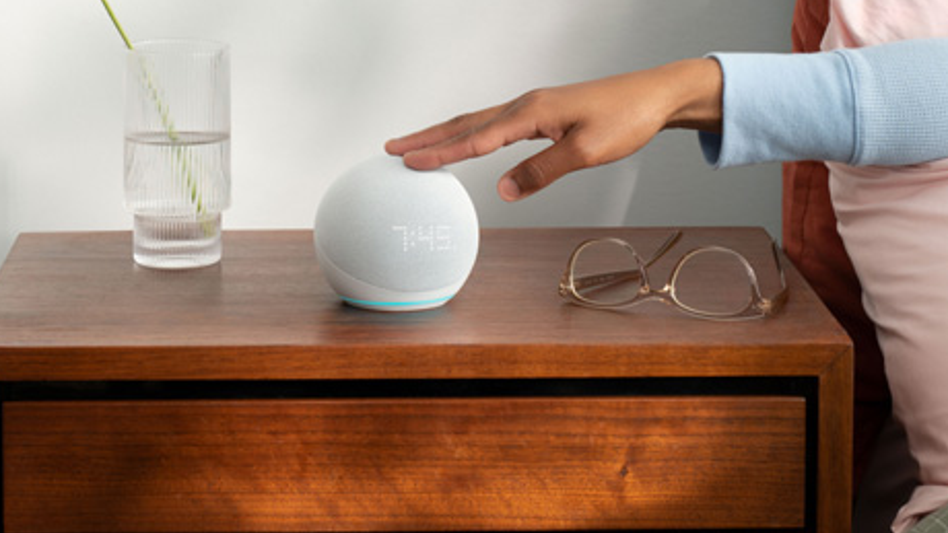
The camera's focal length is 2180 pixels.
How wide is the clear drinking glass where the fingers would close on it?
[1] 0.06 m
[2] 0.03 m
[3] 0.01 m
1
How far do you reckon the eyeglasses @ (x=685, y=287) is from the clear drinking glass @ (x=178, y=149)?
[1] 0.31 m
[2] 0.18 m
1
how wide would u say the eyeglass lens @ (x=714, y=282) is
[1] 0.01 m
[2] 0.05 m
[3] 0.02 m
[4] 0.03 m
2
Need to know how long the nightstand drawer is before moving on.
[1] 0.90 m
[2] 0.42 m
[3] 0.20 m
2
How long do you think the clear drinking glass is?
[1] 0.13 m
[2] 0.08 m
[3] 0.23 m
1
